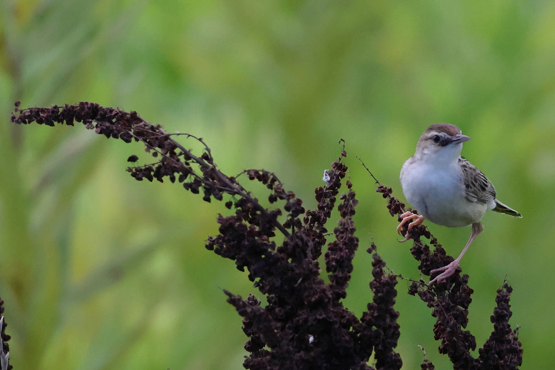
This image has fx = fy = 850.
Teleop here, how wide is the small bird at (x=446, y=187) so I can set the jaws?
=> 4.1 cm
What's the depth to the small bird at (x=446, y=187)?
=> 42.2 cm
